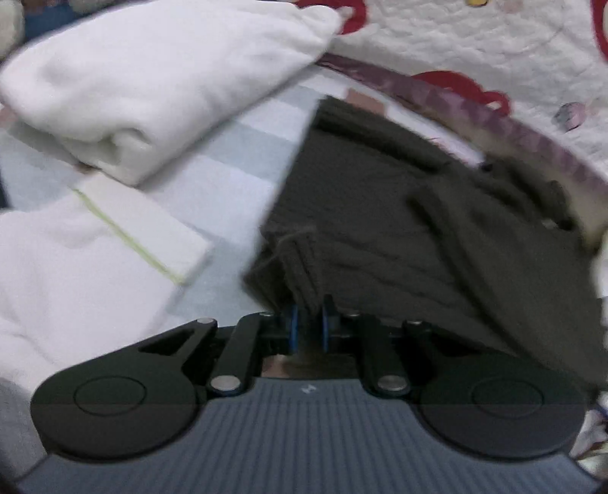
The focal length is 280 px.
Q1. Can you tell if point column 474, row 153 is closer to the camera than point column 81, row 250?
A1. No

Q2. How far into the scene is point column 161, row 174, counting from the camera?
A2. 23 centimetres

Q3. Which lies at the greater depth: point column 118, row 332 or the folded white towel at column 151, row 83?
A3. The folded white towel at column 151, row 83

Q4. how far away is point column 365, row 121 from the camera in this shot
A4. 29 centimetres

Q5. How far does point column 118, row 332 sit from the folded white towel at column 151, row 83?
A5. 19 centimetres

